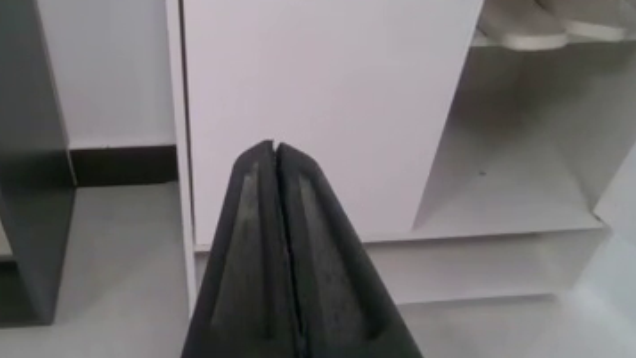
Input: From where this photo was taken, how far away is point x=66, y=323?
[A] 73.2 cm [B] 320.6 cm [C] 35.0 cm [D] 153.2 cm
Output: A
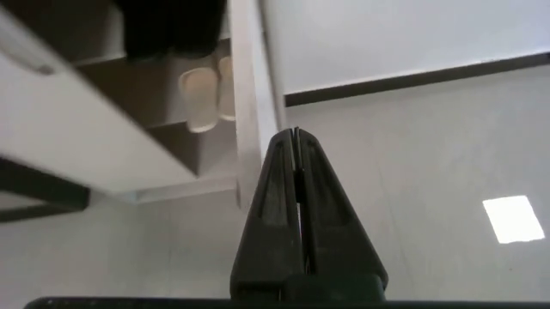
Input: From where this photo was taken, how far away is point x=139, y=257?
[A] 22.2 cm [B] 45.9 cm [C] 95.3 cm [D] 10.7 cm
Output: C
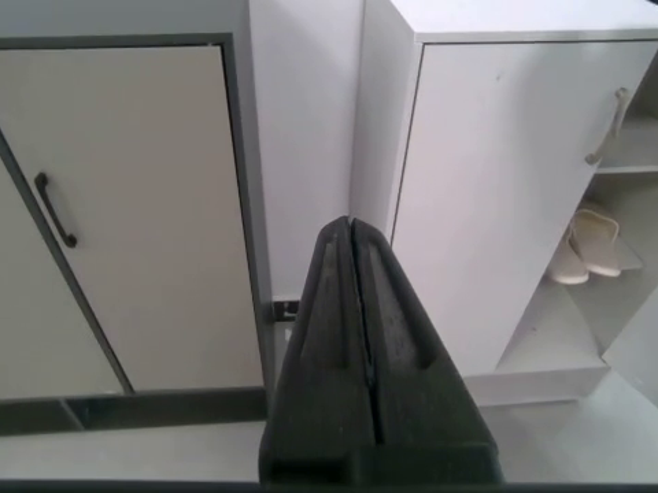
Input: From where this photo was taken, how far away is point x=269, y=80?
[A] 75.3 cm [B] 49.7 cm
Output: A
